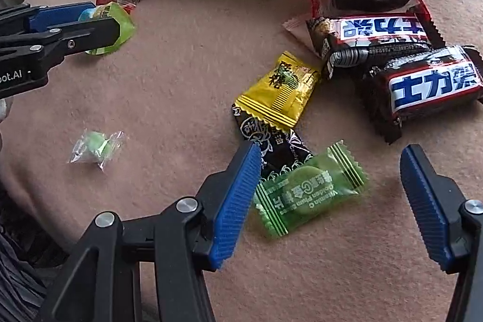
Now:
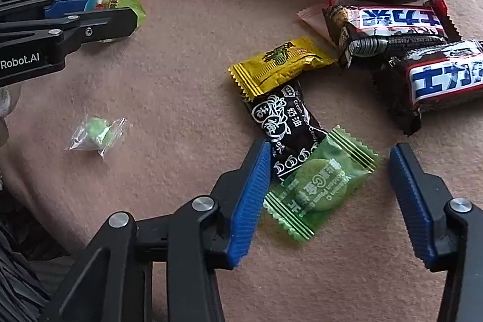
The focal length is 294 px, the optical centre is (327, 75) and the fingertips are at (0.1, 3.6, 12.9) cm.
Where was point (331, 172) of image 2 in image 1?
[321, 183]
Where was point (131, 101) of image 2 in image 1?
[128, 114]
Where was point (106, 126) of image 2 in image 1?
[104, 139]
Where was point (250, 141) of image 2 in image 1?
[237, 148]
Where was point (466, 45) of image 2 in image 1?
[448, 52]
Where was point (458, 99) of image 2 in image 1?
[439, 106]
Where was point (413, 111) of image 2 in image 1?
[393, 120]
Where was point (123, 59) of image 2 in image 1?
[119, 73]
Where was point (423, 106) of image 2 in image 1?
[403, 115]
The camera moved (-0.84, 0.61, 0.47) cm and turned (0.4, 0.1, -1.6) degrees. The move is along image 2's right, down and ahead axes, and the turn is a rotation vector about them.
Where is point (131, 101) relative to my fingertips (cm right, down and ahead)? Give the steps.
In image 1: (128, 114)
Lens distortion: too large to triangulate
Estimated depth ~ 13.8 cm
Right of the camera ~ -11.0 cm
Down from the camera ~ 1.5 cm
From the fingertips = (right, down, depth) - fingertips = (-11.0, 1.5, 13.8) - (0.1, 3.6, 12.9) = (-11.1, -2.1, 0.9) cm
If I closed now, would that point be between the fingertips? no
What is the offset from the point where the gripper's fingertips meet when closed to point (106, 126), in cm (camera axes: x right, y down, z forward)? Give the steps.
In image 1: (104, 139)
Lens distortion: too large to triangulate
Estimated depth ~ 11.7 cm
Right of the camera ~ -11.3 cm
Down from the camera ~ 2.6 cm
From the fingertips = (right, down, depth) - fingertips = (-11.3, 2.6, 11.7) - (0.1, 3.6, 12.9) = (-11.4, -1.0, -1.2) cm
If I closed now, would that point be between the fingertips? no
